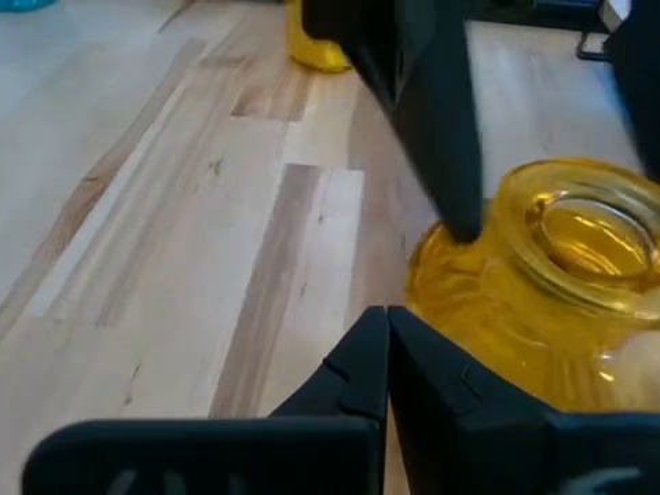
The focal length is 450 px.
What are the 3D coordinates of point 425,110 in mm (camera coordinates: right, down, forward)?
(19, -27, 87)

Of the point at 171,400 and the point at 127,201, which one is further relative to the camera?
the point at 127,201

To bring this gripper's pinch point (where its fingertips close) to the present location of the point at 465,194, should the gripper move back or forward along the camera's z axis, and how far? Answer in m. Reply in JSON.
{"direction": "back", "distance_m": 0.023}

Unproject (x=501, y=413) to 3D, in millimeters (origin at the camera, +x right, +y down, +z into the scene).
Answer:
(22, 21, 56)

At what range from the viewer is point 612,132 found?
282 millimetres

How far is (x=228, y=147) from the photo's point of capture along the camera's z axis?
261 mm

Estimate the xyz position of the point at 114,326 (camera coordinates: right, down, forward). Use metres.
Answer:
(-0.087, 0.032, 0.184)

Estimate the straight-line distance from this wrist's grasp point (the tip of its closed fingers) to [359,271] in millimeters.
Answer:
96

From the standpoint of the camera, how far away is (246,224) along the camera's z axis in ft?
0.729

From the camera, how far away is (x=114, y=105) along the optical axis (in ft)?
0.939

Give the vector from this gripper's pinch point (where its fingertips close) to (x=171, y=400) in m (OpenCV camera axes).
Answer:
(-0.073, 0.038, 0.056)

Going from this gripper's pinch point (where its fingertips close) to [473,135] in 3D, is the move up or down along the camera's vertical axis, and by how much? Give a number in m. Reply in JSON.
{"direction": "up", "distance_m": 0.040}

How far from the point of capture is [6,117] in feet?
0.899

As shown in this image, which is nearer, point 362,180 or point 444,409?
point 444,409

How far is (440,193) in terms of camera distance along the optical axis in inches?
3.58

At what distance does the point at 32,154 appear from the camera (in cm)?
25.3

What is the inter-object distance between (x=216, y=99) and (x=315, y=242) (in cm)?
14.0

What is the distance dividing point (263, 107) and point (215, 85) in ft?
0.141

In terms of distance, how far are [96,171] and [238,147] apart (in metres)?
0.077

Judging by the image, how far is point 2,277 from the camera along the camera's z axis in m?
0.199

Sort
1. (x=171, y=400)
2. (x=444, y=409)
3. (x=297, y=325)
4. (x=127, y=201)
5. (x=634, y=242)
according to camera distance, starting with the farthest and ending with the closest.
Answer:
1. (x=127, y=201)
2. (x=297, y=325)
3. (x=171, y=400)
4. (x=634, y=242)
5. (x=444, y=409)

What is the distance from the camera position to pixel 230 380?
0.557 ft

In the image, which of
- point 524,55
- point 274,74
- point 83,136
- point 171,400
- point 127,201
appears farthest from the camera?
point 524,55

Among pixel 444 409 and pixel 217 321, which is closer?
pixel 444 409

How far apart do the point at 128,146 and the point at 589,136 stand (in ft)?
0.931

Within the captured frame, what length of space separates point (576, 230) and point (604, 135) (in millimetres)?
233

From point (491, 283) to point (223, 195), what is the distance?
0.560ft
